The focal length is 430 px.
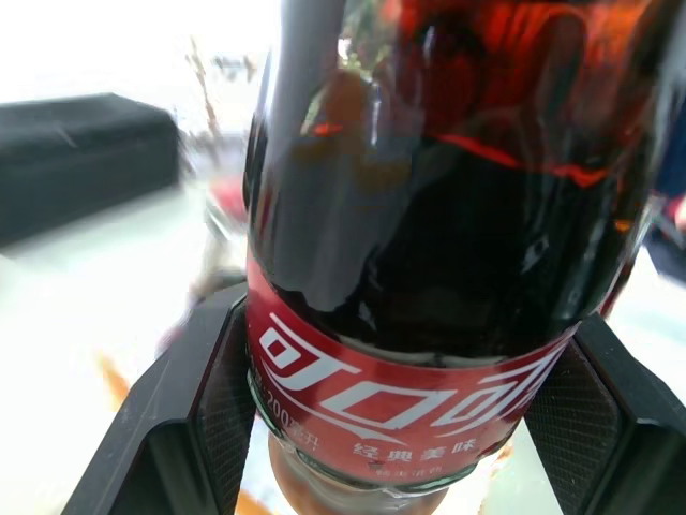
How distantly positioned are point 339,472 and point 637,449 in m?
0.043

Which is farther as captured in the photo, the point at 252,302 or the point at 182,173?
the point at 182,173

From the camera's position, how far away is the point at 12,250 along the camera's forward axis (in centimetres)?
37.4

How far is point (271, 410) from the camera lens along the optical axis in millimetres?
69

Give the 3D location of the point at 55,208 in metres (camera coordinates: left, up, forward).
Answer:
(0.267, 0.047, 0.388)

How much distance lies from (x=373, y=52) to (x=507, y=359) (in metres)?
0.042

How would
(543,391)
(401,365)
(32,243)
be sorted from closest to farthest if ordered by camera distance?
(401,365) < (543,391) < (32,243)

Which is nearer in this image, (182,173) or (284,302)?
(284,302)

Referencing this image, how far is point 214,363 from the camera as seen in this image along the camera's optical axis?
64 millimetres

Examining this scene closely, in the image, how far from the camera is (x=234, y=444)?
7.0cm

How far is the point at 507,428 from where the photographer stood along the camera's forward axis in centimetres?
6.7

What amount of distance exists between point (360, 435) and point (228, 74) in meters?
0.505

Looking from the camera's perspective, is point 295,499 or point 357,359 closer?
point 357,359

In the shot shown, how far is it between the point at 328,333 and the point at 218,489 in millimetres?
33

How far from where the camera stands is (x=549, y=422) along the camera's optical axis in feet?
0.238

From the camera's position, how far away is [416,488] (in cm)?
6.8

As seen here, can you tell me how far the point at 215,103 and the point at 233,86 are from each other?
0.099 feet

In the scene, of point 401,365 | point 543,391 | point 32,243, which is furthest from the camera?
point 32,243

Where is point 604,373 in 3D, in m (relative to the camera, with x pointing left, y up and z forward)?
(-0.040, -0.017, 0.063)

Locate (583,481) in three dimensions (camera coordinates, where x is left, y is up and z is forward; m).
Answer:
(-0.037, -0.034, 0.064)

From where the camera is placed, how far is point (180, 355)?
2.57 inches

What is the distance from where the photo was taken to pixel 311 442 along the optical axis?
0.065 meters

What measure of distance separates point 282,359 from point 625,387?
5.0 centimetres
